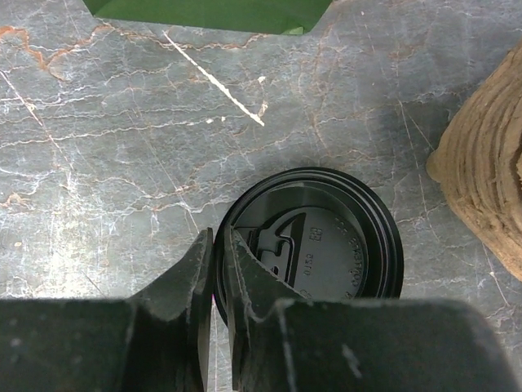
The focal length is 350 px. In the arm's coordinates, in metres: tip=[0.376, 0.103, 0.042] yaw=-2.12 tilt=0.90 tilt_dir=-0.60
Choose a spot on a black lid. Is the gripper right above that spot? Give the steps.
Black lid: pixel (311, 220)
Going straight down, the gripper lands at: (215, 230)
Error right in the image ≈ 0.047 m
Error up in the image ≈ 0.006 m
Image right, in the arm's axes = (cos(yaw), sin(yaw)) = (cos(-2.12), sin(-2.12)) = (-0.522, -0.853)
Image up, in the arm's axes = (-sin(yaw), cos(yaw)) = (0.853, -0.522)
Move = error right × image right + error up × image up = 0.047 × (-0.522, -0.853) + 0.006 × (0.853, -0.522) = (-0.019, -0.043) m
Goal = tip + move = (0.376, 0.103) + (-0.019, -0.043) = (0.357, 0.060) m
Distance to move = √((-0.019)² + (-0.043)²) = 0.047 m
Lined up (within 0.02 m)? 0.047 ≥ 0.02, so no
